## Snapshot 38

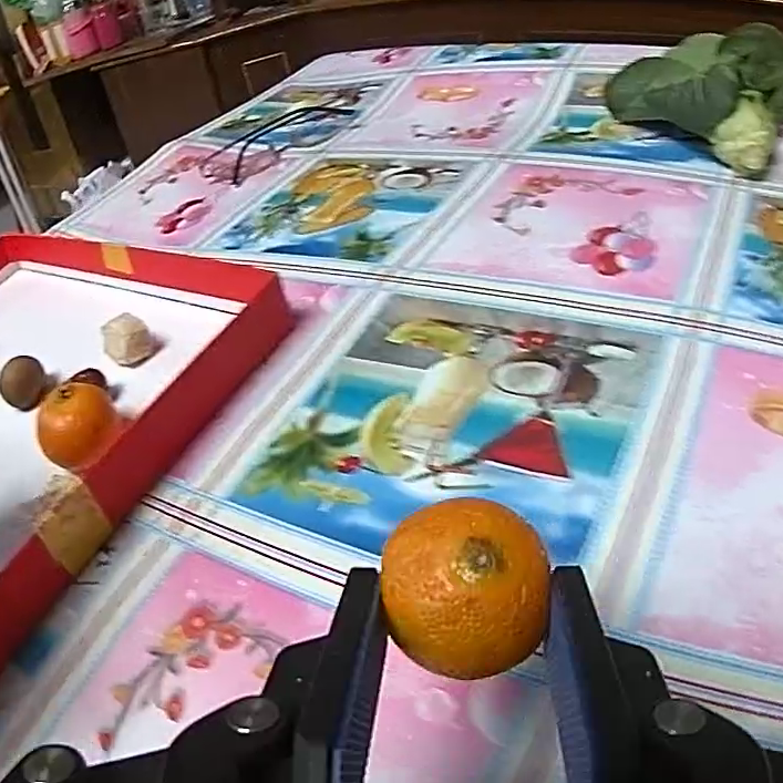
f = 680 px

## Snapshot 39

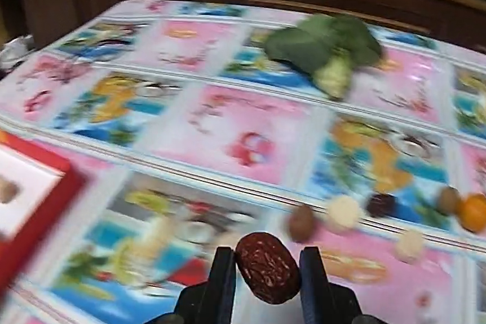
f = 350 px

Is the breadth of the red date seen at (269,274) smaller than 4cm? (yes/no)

yes

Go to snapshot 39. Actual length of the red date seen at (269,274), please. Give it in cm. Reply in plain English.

It's about 2.7cm long.

